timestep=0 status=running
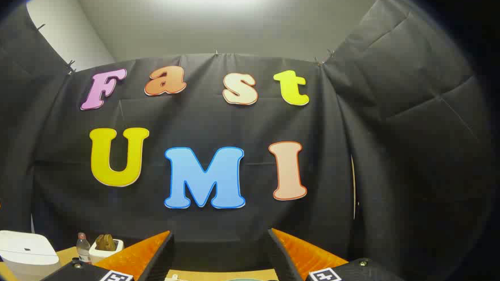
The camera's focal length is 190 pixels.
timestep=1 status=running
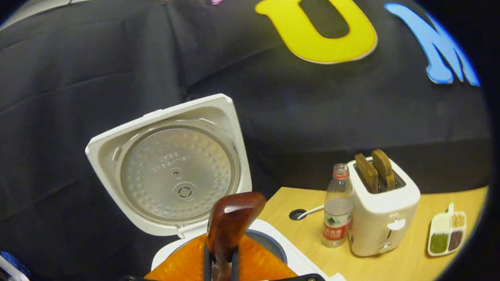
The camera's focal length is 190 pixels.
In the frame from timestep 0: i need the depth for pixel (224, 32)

Pixel (224, 32) appears at a camera distance of 199.5 centimeters.

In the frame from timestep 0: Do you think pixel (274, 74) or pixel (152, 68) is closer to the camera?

Measured from the camera, the closer of pixel (274, 74) and pixel (152, 68) is pixel (152, 68).

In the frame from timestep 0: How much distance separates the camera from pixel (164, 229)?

Looking through the camera, pixel (164, 229) is about 65.7 centimeters away.

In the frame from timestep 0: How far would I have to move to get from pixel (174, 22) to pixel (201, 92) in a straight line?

The distance from pixel (174, 22) to pixel (201, 92) is 173.0 centimeters.

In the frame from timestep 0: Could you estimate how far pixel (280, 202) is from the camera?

The camera sees pixel (280, 202) at a depth of 80.7 centimeters.

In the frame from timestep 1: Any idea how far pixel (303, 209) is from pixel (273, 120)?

Pixel (303, 209) and pixel (273, 120) sit about 32.9 centimeters from each other.

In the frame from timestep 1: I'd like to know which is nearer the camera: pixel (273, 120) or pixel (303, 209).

Between pixel (273, 120) and pixel (303, 209), the one that comes first in depth is pixel (303, 209).

